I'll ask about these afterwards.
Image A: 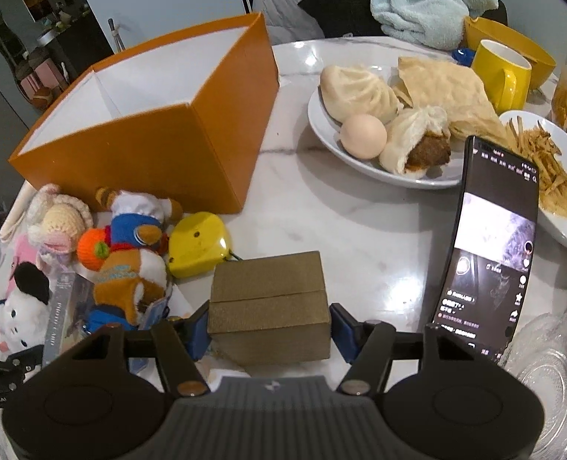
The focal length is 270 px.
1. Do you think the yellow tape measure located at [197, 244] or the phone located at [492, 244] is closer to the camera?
phone
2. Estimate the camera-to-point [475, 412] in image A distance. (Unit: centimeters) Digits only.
3.9
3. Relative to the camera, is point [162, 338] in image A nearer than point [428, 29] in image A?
yes
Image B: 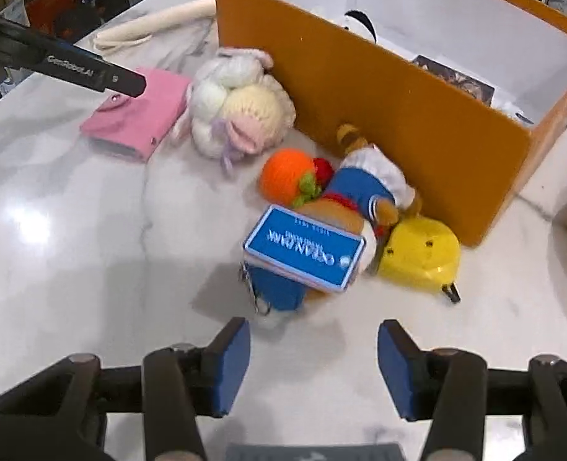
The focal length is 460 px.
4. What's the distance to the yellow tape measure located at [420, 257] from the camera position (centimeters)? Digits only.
30.0
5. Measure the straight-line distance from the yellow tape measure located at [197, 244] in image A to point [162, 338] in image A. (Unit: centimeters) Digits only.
13.8
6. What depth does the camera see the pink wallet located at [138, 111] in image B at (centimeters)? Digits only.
39.2
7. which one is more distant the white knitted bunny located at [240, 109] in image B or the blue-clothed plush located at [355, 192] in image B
white knitted bunny
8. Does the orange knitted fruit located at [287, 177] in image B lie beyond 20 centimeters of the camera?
yes
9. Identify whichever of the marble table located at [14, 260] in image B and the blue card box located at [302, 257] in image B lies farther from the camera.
marble table
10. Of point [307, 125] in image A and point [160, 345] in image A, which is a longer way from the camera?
point [307, 125] in image A
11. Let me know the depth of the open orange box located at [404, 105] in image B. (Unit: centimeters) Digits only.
28.9
